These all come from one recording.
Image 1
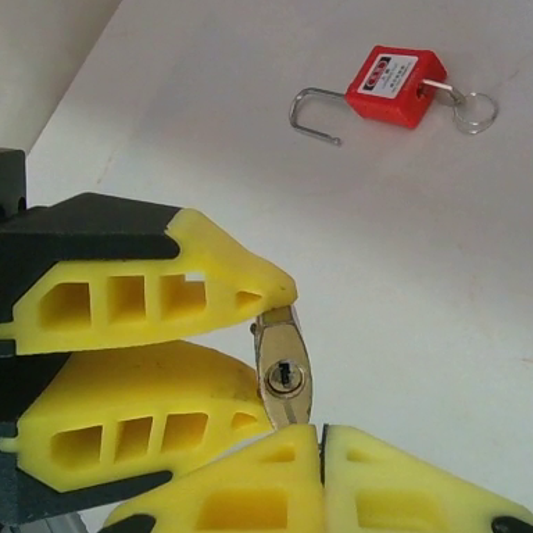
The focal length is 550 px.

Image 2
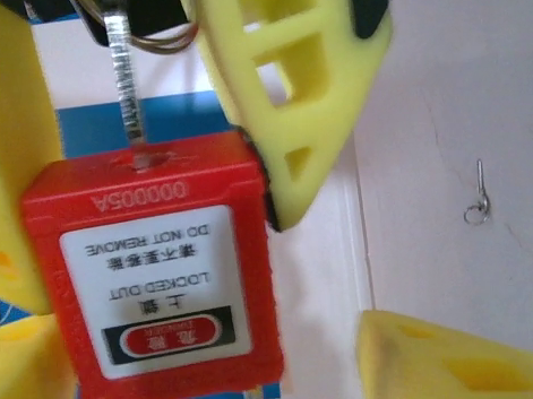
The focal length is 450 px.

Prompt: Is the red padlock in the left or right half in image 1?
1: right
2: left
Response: 1

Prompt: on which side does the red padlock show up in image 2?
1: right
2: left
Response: 2

